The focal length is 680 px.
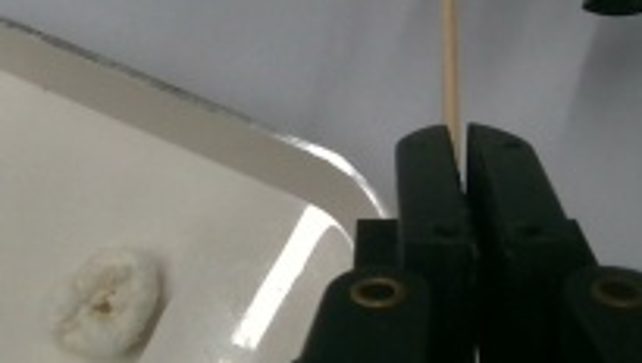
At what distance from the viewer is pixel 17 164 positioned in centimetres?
17.2

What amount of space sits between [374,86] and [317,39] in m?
0.020

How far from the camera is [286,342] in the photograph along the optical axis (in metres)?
0.153

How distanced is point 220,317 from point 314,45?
7.2 cm

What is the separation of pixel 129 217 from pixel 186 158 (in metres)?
0.019

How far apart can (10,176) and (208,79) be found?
52mm

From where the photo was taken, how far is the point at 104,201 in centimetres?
16.7

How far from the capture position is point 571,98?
16.5cm

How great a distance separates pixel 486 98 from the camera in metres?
0.168

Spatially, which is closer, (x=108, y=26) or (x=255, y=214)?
(x=255, y=214)

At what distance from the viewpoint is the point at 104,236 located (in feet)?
0.540

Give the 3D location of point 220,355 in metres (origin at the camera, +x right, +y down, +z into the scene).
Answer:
(-0.021, 0.038, 0.153)

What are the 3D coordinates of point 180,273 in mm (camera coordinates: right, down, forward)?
(-32, 21, 160)

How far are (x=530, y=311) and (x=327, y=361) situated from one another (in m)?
0.026

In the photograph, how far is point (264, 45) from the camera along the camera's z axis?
179 millimetres

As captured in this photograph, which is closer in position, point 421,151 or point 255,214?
point 421,151

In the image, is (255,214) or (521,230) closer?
(521,230)

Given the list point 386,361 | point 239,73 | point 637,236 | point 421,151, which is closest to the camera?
point 386,361

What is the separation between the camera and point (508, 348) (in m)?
0.075

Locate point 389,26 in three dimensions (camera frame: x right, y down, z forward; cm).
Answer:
(1.8, -4.1, 17.7)

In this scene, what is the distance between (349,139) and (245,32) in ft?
0.135

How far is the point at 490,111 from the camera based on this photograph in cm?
16.7

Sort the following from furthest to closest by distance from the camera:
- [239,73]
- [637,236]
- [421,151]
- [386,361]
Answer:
[239,73], [637,236], [421,151], [386,361]
